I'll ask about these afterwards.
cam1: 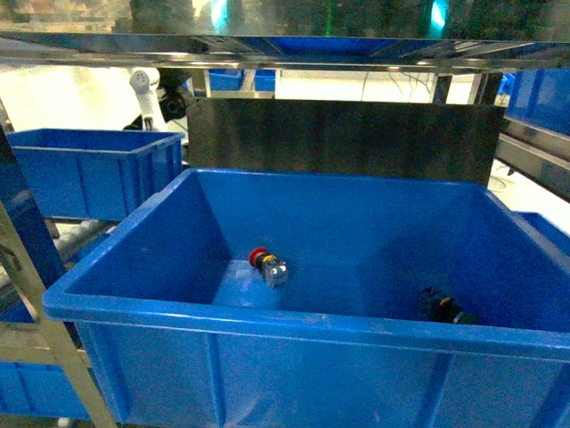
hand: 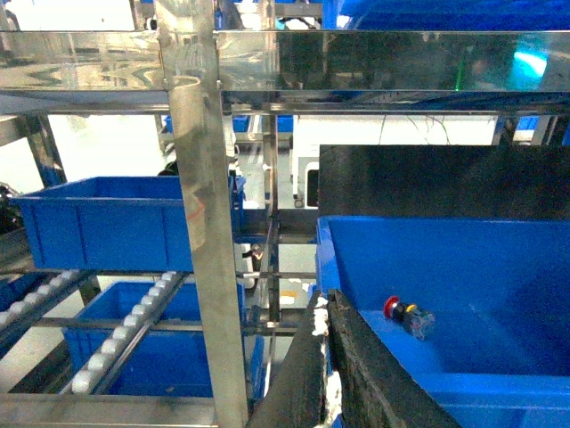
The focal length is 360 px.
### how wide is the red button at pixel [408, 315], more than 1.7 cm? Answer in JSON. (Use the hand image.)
{"result": true}

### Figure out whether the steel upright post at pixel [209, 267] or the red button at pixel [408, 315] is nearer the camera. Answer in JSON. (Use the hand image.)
{"result": "steel upright post"}

